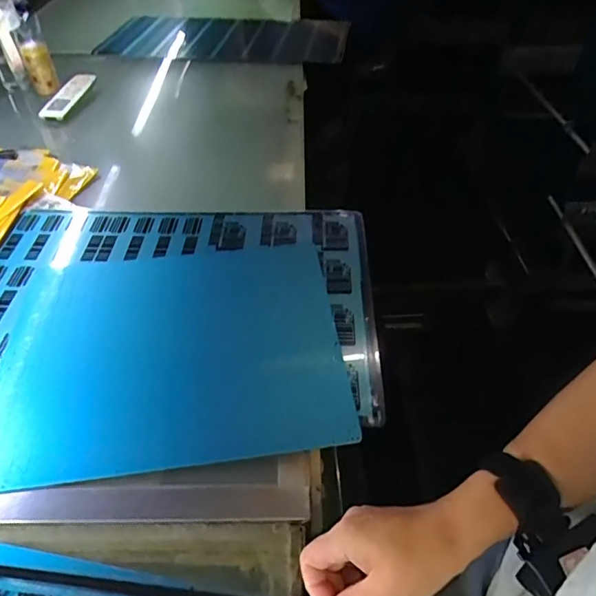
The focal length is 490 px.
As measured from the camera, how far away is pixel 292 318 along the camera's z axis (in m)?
0.57

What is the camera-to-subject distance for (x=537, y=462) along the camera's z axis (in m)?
0.36

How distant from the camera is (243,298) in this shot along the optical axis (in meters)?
0.59

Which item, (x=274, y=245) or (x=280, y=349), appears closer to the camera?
(x=280, y=349)

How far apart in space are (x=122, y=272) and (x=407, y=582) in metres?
0.48

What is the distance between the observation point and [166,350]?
1.809 ft

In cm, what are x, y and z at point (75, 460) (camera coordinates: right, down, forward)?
(-21.1, 15.3, 46.6)

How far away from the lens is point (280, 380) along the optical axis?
0.53 meters

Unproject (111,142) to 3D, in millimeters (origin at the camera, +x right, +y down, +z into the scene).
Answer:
(-443, -368, 1166)

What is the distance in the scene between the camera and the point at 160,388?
0.52 meters

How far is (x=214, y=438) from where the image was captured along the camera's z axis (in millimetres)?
478

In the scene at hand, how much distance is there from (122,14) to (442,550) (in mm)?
1792

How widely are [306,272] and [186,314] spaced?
160 millimetres

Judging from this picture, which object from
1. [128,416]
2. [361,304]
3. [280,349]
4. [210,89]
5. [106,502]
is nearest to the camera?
[106,502]

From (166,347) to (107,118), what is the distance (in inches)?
31.16

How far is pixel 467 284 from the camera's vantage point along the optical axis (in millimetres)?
1455

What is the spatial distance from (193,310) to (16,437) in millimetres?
219

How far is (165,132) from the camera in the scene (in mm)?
1191

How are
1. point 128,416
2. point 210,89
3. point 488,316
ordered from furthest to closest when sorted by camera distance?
point 488,316 → point 210,89 → point 128,416

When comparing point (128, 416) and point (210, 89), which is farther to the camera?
point (210, 89)

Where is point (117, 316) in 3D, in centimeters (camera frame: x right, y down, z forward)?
(-21.6, 2.3, 58.8)

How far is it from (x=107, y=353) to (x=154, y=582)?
25.5 centimetres

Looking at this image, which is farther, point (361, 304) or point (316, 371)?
point (361, 304)
